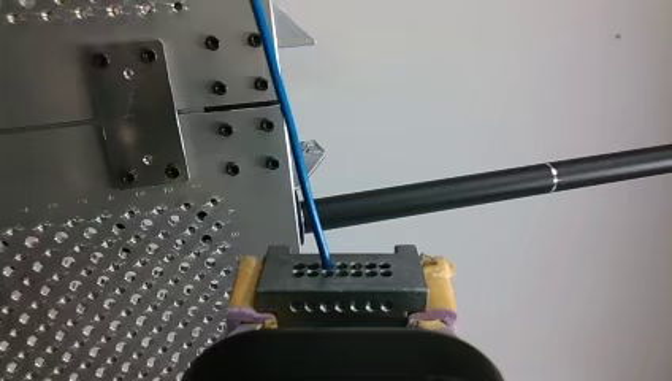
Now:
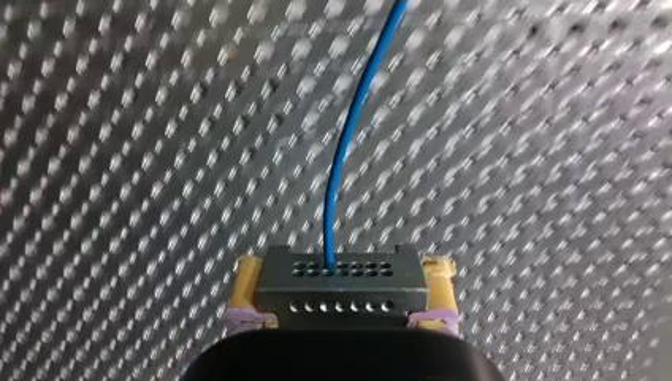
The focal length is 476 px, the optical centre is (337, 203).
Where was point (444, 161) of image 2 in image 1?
[57, 348]
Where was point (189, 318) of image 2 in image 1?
out of view
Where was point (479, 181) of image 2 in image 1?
[90, 358]
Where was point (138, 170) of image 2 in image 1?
out of view
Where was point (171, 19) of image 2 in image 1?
out of view
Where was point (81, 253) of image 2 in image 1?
out of view
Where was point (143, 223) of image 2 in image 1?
out of view
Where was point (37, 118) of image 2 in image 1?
out of view
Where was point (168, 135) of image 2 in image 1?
out of view
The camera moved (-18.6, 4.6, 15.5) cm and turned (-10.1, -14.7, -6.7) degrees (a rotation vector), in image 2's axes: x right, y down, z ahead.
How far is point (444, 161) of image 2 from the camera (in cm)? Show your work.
Match in image 1: (57, 348)
Lens distortion: small
Without the rotation = (57, 348) rotated by (10.1, 14.7, 6.7) degrees = (200, 227)
Parallax in x = 200 - 444 = -244 px
Pixels from centre = 200 - 337 = -137 px
Depth = (focal length · move right - pixels from centre · move ahead) / parallax = (476 · (-18.6) - (-137) · 15.5) / (-244) = (-8853.6 - (-2123.5)) / (-244) = -6730.1 / (-244) = 27.6 cm
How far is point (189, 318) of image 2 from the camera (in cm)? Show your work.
Match in image 1: out of view, so can't triangulate
Depth ≈ 34.8 cm
